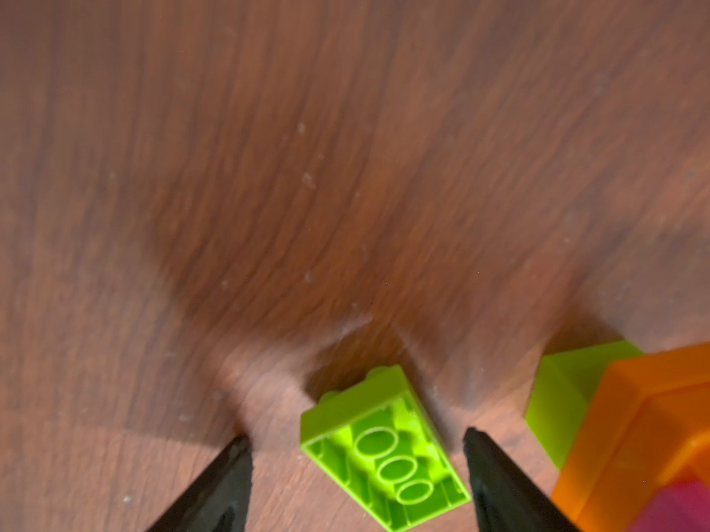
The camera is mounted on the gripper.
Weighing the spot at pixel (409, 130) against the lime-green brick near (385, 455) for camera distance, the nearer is the spot at pixel (409, 130).
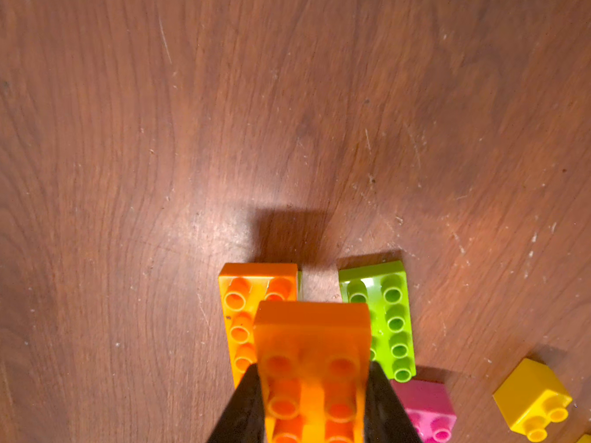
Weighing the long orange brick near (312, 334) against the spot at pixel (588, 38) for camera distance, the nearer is the long orange brick near (312, 334).
